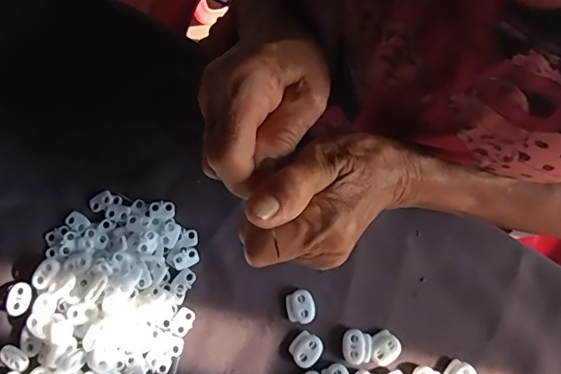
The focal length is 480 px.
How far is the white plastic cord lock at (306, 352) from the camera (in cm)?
33.0
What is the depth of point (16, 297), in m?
0.344
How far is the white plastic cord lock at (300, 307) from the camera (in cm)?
33.9
